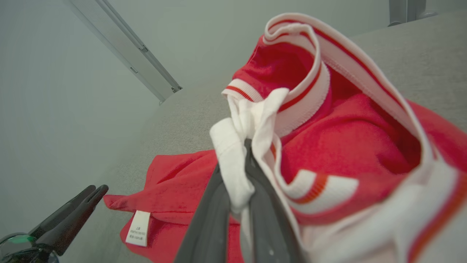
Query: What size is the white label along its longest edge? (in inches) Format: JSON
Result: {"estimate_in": 1.3}
